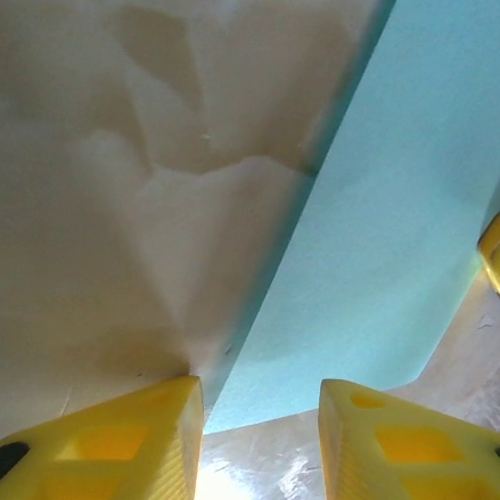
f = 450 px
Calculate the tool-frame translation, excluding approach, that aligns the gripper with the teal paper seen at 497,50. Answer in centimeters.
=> right 5.0, then up 6.6
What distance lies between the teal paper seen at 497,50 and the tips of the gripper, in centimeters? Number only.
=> 9.0
